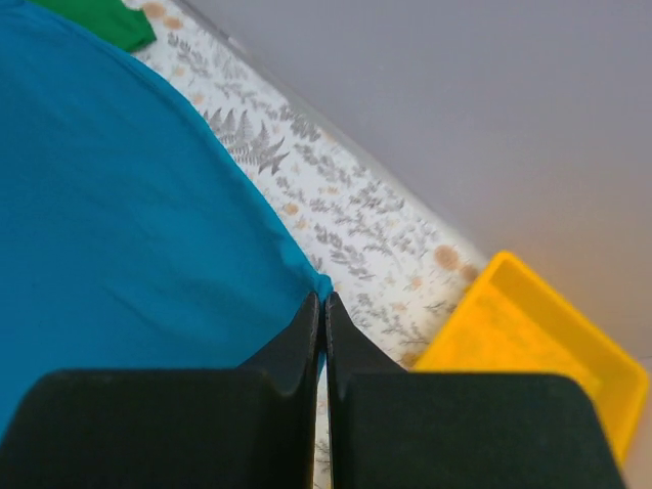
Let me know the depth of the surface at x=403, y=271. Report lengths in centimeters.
Roughly 55.6 centimeters from the viewpoint.
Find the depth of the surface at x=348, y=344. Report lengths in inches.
The depth is 3.7 inches.
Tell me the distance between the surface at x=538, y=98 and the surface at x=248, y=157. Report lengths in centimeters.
They're about 37.0 centimeters apart.
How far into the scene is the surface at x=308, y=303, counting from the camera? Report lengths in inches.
Around 5.2 inches.
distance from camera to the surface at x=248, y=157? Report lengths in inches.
22.6 inches or so.
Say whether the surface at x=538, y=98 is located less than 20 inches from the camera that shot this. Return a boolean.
true
